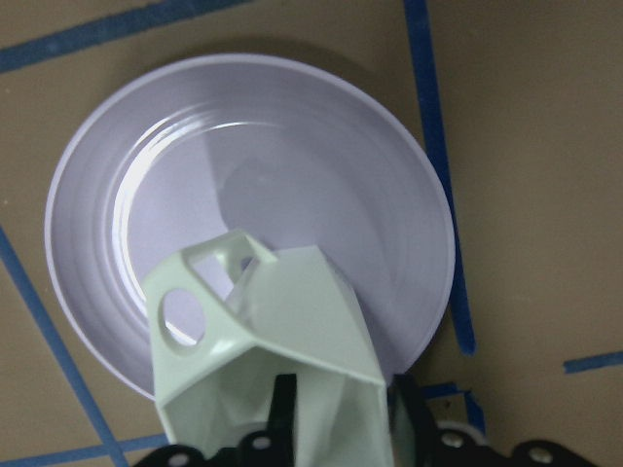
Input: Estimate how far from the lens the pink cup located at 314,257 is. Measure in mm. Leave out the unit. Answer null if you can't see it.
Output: null
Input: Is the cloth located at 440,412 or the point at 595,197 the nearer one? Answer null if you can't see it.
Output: null
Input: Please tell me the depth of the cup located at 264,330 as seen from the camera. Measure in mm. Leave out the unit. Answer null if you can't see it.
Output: 145
